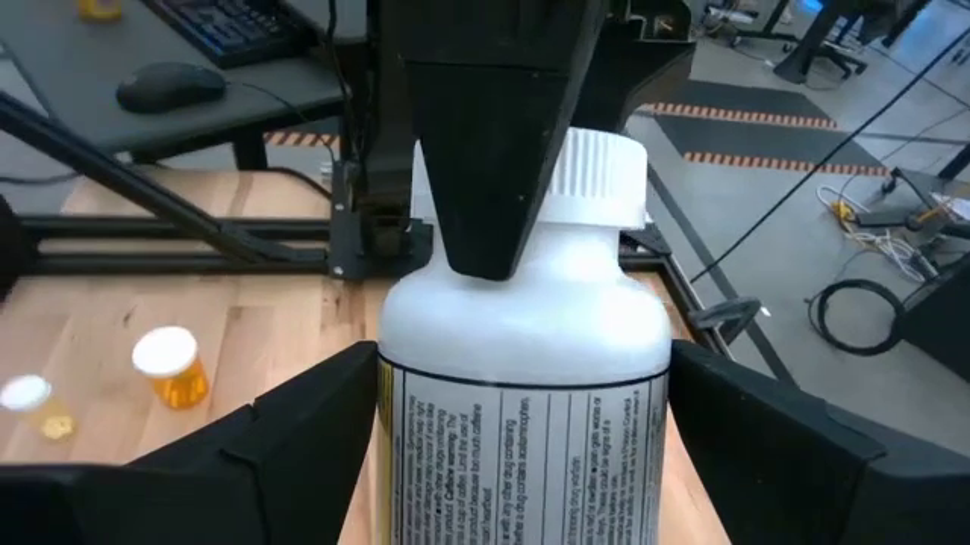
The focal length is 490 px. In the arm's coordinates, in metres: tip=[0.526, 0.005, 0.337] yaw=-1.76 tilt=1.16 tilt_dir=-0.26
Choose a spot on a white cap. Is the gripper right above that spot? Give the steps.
White cap: pixel (167, 348)
Spot straight below the gripper: (526, 360)
Error right in the image: about -0.221 m
Error up in the image: about 0.172 m
Image right, in the arm's axes = (cos(yaw), sin(yaw)) = (cos(-1.76), sin(-1.76)) = (-0.188, -0.982)
Image up, in the arm's axes = (-sin(yaw), cos(yaw)) = (0.982, -0.188)
Move = error right * image right + error up * image up = -0.221 * (-0.188, -0.982) + 0.172 * (0.982, -0.188) = (0.210, 0.185) m
Goal = tip + move = (0.526, 0.005) + (0.210, 0.185) = (0.736, 0.190) m
Length of the move = sqrt(0.210^2 + 0.185^2) = 0.280 m
Lined up (within 0.02 m)? 0.280 >= 0.02, so no
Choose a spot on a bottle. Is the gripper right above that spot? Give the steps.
Bottle: pixel (526, 358)
Spot straight below the gripper: (526, 360)
Error right in the image: about -0.005 m
Error up in the image: about -0.015 m
Image right, in the arm's axes = (cos(yaw), sin(yaw)) = (cos(-1.76), sin(-1.76)) = (-0.188, -0.982)
Image up, in the arm's axes = (-sin(yaw), cos(yaw)) = (0.982, -0.188)
Move = error right * image right + error up * image up = -0.005 * (-0.188, -0.982) + (-0.015) * (0.982, -0.188) = (-0.014, 0.008) m
Goal = tip + move = (0.526, 0.005) + (-0.014, 0.008) = (0.512, 0.013) m
Length of the move = sqrt((-0.014)^2 + 0.008^2) = 0.016 m
Lined up (within 0.02 m)? 0.016 < 0.02, so yes
